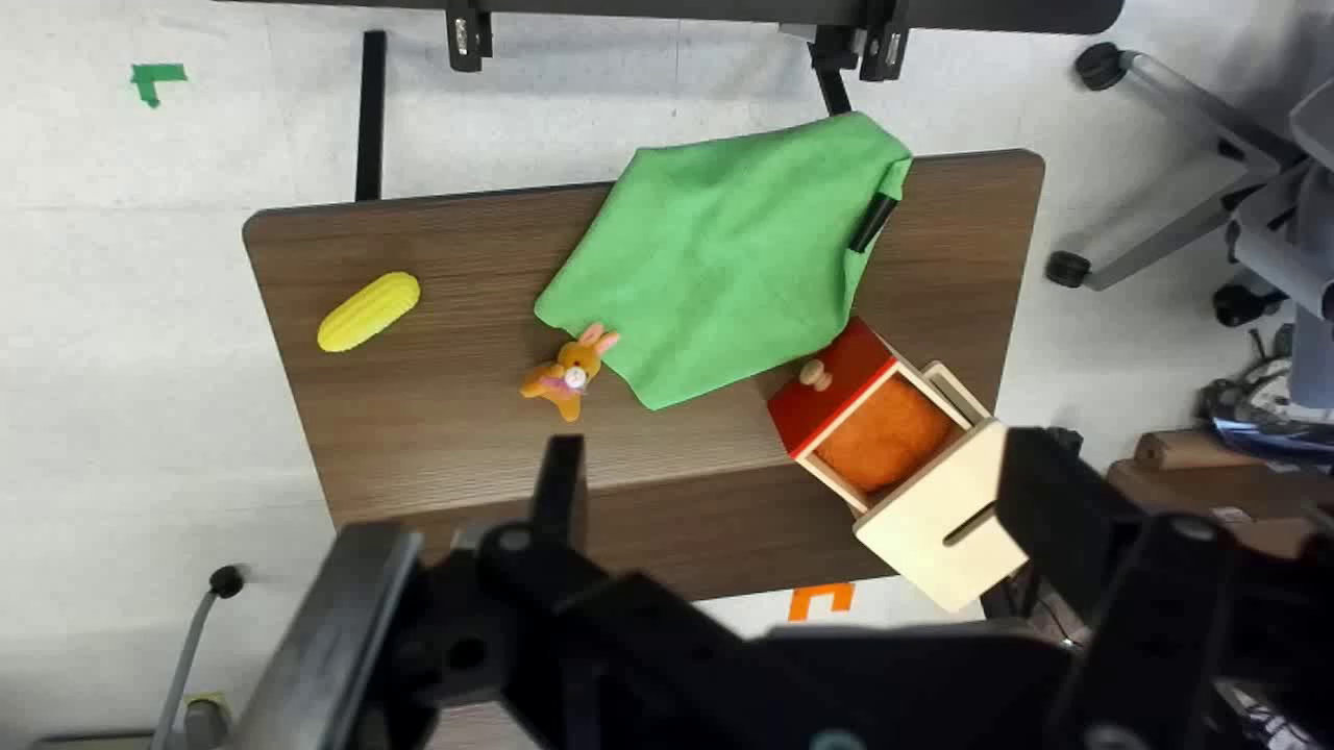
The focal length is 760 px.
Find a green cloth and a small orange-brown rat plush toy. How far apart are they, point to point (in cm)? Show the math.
Green cloth: at (711, 269), depth ≈ 61.1 cm
Small orange-brown rat plush toy: at (558, 381), depth ≈ 63.0 cm
Difference in the image plane ≈ 15.4 cm
Depth difference = 63.0 - 61.1 = 1.9 cm
Total distance = sqrt(difference in the image plane^2 + depth difference^2) = sqrt(15.4^2 + 1.9^2) = 15.5 cm
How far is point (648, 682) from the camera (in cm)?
8.1
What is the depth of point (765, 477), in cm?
73.1
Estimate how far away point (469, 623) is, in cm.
11.1
